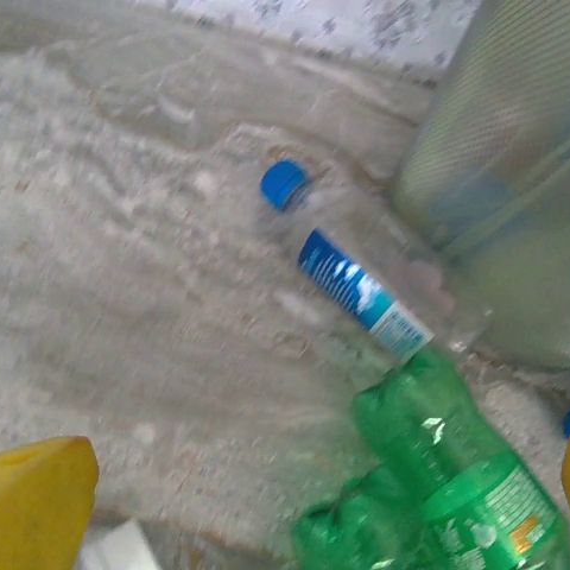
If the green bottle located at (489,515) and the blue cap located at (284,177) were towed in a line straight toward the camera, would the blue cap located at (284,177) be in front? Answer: No
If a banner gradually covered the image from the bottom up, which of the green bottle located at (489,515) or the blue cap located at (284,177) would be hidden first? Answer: The green bottle
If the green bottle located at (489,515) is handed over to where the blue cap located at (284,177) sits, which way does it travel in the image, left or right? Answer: Left
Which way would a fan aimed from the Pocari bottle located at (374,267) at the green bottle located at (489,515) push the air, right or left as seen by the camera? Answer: Right
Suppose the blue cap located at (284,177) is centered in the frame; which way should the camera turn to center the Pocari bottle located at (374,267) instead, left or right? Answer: Right
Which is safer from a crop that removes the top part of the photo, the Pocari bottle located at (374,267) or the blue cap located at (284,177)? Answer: The Pocari bottle
